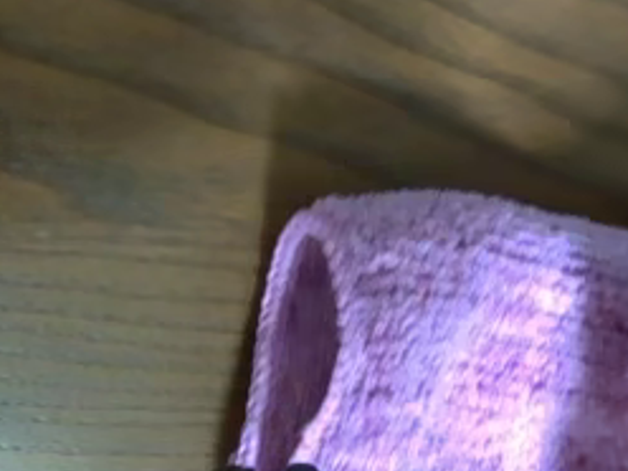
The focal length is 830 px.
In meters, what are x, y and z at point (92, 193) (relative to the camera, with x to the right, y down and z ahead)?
(-0.038, -0.007, 0.138)

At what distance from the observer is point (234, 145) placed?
14.9 centimetres

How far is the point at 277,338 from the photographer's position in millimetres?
153

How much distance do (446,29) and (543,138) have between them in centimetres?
3.5

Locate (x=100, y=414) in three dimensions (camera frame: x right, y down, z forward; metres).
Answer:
(-0.039, 0.032, 0.146)

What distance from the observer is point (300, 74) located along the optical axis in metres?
0.152

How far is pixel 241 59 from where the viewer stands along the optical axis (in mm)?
146

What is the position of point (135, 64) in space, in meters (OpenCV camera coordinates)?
(-0.030, -0.029, 0.137)

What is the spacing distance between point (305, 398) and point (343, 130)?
0.169 feet

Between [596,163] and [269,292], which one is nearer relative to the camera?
[269,292]

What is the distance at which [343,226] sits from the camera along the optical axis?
154 mm

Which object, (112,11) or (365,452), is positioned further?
(365,452)

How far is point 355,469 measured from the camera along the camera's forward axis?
16.2cm

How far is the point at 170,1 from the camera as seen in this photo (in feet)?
0.453

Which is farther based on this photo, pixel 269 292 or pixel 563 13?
pixel 563 13

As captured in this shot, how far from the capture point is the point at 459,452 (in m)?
0.171

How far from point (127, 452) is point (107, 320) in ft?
0.084

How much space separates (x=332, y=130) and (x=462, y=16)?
0.121 ft

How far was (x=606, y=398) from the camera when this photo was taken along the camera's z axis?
184mm

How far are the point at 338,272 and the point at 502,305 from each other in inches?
1.43

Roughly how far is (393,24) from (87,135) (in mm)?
63

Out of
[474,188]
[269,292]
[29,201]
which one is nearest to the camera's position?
[29,201]

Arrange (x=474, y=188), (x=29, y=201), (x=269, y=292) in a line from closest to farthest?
1. (x=29, y=201)
2. (x=269, y=292)
3. (x=474, y=188)
